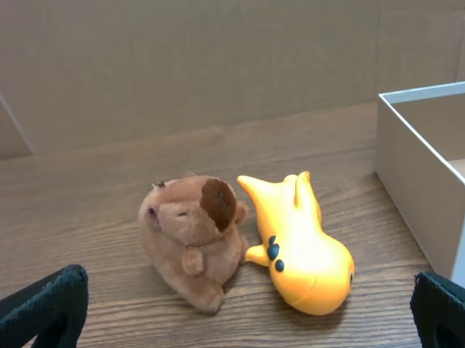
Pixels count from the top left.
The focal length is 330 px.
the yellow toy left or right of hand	right
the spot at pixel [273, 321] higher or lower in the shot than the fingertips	lower
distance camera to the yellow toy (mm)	238
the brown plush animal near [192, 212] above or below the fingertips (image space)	above
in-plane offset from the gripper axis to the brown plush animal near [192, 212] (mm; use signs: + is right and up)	-45, -67
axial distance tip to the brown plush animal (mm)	135
